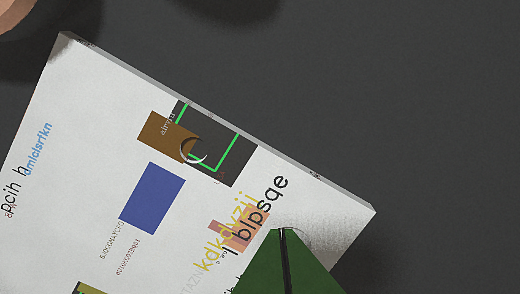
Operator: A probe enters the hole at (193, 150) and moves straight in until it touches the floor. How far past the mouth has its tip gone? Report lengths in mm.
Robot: 3
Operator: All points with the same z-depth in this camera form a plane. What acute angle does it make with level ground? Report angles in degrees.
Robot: 19
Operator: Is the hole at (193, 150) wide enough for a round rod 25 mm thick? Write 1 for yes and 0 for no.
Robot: 0
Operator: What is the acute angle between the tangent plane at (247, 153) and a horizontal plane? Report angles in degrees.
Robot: 0
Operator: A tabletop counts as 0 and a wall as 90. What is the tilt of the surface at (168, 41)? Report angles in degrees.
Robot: 0
